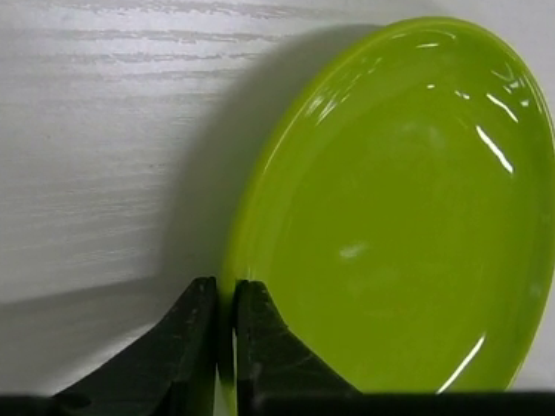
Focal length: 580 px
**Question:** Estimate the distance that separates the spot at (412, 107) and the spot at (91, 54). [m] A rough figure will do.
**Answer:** 0.10m

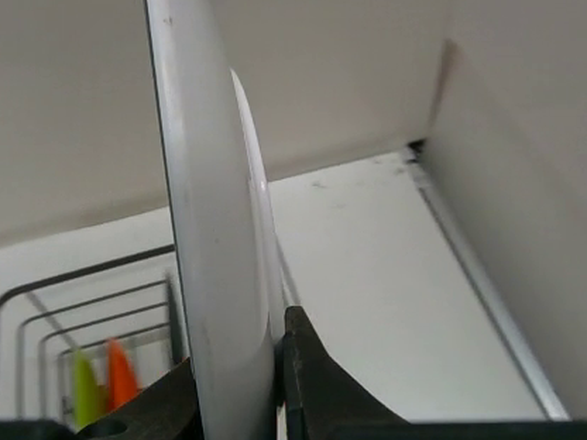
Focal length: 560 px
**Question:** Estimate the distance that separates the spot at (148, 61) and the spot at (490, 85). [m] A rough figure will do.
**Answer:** 0.33m

